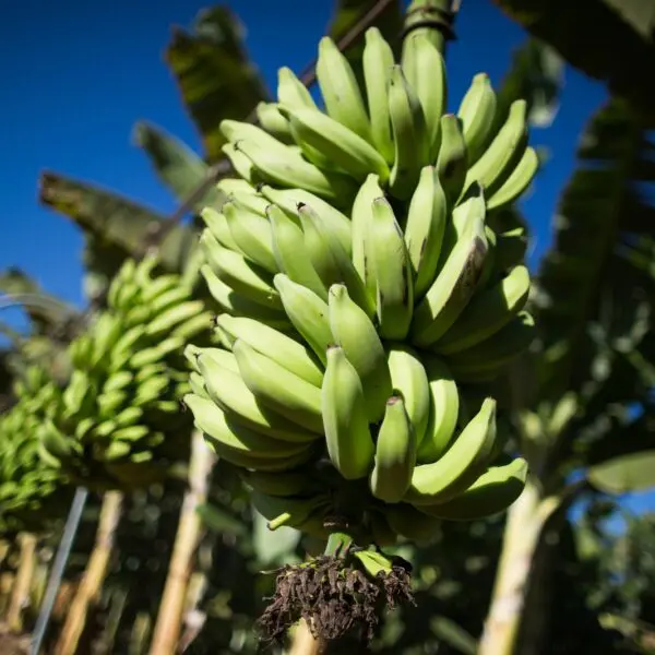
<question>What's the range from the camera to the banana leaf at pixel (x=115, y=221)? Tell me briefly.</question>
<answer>The distance between the lens and the banana leaf at pixel (x=115, y=221) is 3.62 meters.</answer>
